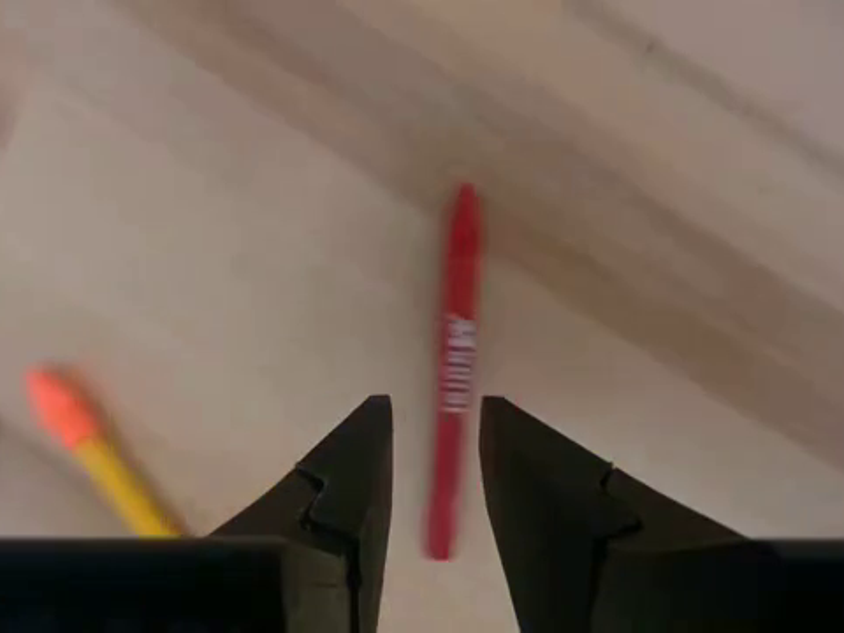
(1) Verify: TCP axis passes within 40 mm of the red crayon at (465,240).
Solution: Yes.
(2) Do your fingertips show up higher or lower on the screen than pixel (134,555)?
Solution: Higher.
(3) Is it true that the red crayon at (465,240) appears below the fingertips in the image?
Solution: No.
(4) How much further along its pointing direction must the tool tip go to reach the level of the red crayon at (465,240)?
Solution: 2.7 cm.
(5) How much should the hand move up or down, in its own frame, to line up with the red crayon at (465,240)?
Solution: 2.8 cm up.
